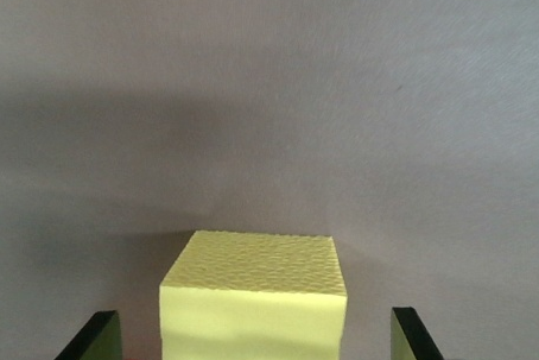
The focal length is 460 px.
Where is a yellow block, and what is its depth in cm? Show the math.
Position in the image: (253, 303)
Endpoints: (161, 332), (340, 333)
Size in pixels = √((340 − 161)² + (333 − 332)²) = 179 px
Physical size ≈ 5.6 cm
Depth = focal length × physical size / size in pixels = 460 × 5.6 / 179 = 14.4 cm
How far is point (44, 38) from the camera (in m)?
0.194
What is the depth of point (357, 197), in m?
0.199
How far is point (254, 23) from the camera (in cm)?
19.1
